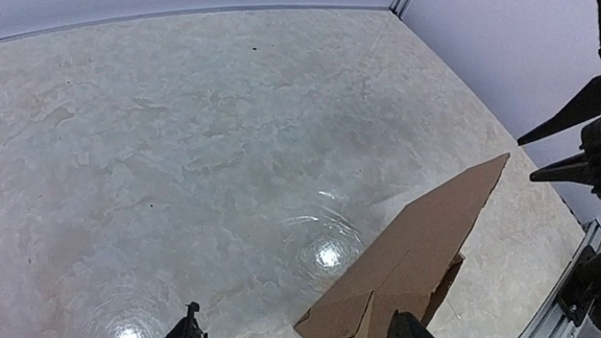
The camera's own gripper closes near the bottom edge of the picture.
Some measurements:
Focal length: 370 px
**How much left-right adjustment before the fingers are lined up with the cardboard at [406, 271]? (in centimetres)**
Right 7.2 centimetres

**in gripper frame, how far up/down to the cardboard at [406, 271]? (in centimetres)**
Down 7.9 centimetres

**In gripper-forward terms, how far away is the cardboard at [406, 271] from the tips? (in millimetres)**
100 millimetres

